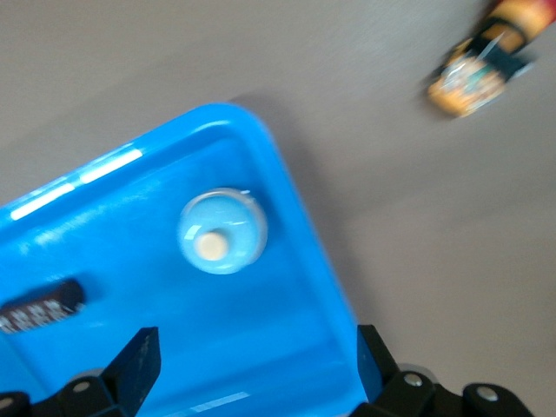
Work out which of point 478,93 and point 536,220 is closer to the camera.
point 478,93

